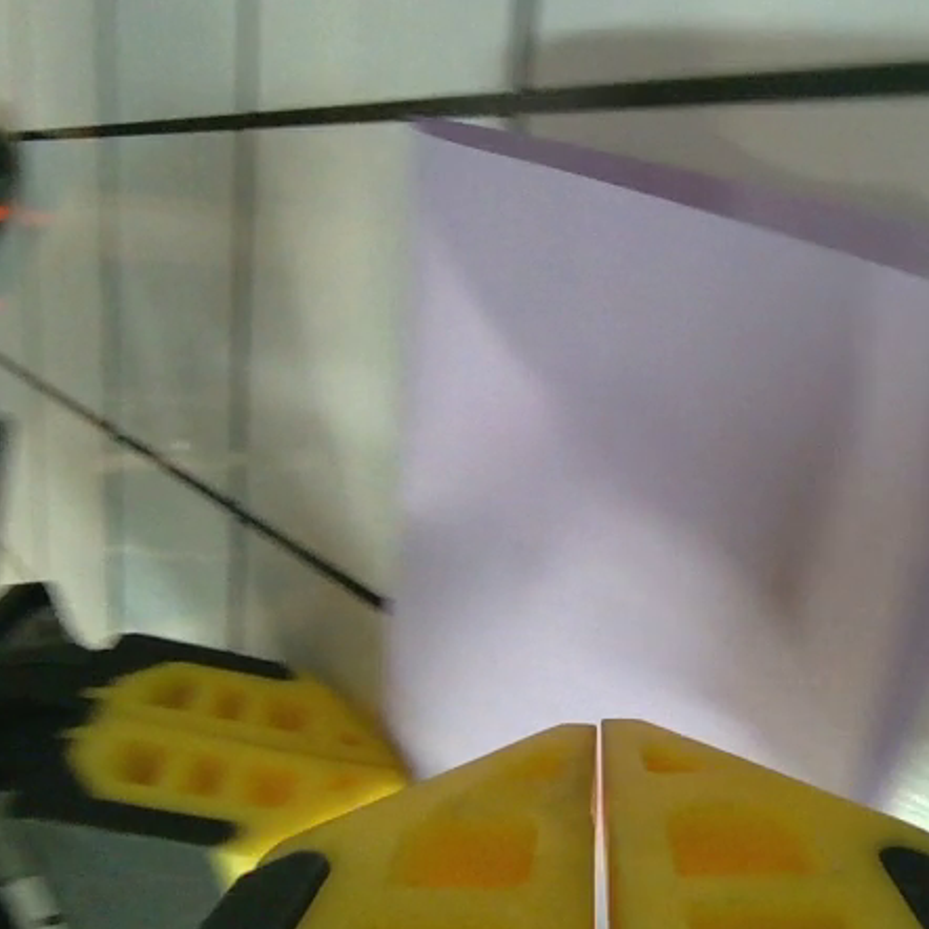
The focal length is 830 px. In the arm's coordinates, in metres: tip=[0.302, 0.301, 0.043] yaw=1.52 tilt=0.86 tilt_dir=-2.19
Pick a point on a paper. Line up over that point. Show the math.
Paper: pixel (721, 419)
Spot straight below the gripper: (750, 697)
Offset right in the picture ≈ -0.003 m
Offset up in the picture ≈ 0.038 m
Picture right, in the arm's axes = (cos(yaw), sin(yaw)) = (cos(1.52), sin(1.52)) = (0.051, 0.999)
Picture up, in the arm's axes = (-sin(yaw), cos(yaw)) = (-0.999, 0.051)
Move = offset right * picture right + offset up * picture up = -0.003 * (0.051, 0.999) + 0.038 * (-0.999, 0.051) = (-0.038, -0.001) m
New position = tip + move = (0.302, 0.301) + (-0.038, -0.001) = (0.264, 0.300) m
Distance to move = sqrt((-0.038)^2 + (-0.001)^2) = 0.038 m
Lined up before the move (within 0.02 m)? 0.038 >= 0.02, so no
